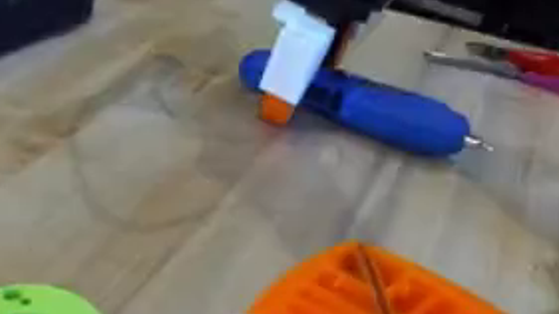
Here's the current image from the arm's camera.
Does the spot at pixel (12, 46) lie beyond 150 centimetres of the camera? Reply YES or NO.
NO
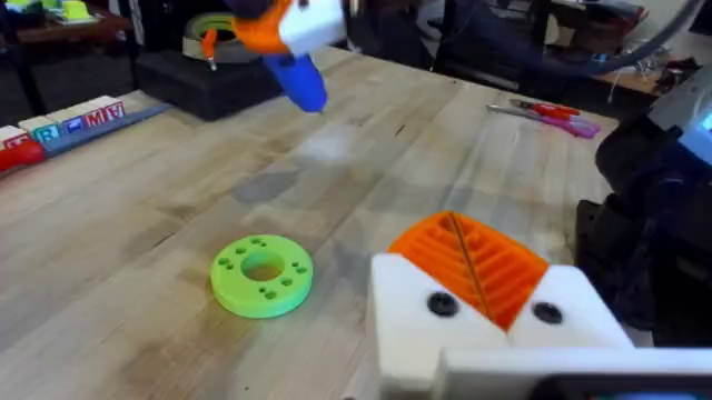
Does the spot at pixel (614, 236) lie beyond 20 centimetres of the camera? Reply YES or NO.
YES
